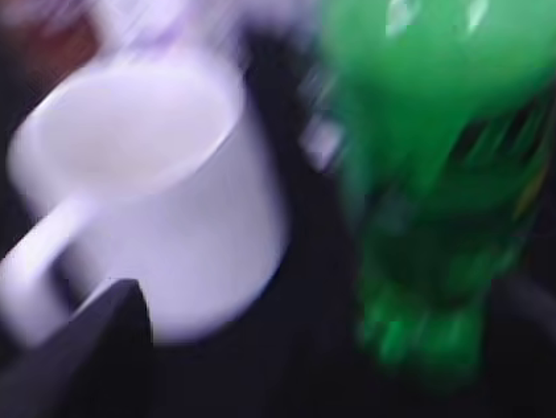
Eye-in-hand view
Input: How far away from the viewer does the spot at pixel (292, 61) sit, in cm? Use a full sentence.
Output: The estimated depth of the spot at pixel (292, 61) from the camera is 42.8 cm.
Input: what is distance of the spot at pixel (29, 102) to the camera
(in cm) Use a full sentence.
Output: The spot at pixel (29, 102) sits 44.8 cm from the camera.
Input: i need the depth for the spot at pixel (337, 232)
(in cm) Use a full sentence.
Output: Relative to the camera, the spot at pixel (337, 232) sits at a depth of 33.1 cm.
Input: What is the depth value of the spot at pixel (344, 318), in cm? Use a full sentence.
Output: The depth of the spot at pixel (344, 318) is 30.0 cm.
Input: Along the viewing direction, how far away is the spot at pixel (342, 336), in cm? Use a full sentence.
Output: By my estimate, the spot at pixel (342, 336) is 29.4 cm from the camera.
